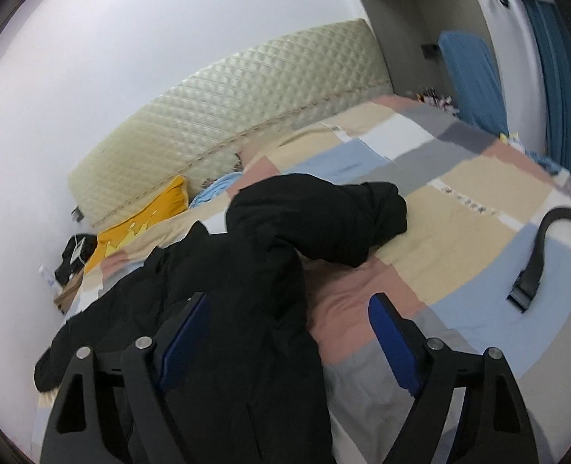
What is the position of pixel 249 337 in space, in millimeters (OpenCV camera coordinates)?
(-48, 139, 286)

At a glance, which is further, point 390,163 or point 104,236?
point 104,236

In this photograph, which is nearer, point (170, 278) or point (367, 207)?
point (367, 207)

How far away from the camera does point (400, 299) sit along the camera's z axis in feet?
0.899

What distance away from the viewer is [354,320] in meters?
0.280

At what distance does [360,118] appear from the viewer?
677 mm

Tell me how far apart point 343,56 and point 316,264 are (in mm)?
913

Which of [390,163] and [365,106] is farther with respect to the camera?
[365,106]

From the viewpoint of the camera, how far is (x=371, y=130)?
2.095 feet

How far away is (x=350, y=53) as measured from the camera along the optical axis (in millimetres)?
770

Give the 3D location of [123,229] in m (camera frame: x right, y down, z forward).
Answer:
(-0.717, -0.013, 0.860)

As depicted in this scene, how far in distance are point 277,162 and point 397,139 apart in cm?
36.5

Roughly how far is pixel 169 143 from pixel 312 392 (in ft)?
3.370

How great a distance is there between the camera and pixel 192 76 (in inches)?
30.21

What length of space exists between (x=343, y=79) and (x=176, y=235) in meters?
0.900

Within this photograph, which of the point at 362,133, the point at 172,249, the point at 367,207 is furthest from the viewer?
the point at 362,133

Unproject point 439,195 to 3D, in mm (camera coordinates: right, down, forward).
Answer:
(305, -73, 388)

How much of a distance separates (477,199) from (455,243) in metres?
0.138

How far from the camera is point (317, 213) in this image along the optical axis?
0.276m

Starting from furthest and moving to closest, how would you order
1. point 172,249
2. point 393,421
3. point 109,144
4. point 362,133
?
point 109,144
point 362,133
point 172,249
point 393,421

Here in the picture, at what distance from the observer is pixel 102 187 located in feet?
2.959

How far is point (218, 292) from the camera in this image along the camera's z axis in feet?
1.244

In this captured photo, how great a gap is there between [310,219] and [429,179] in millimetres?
348
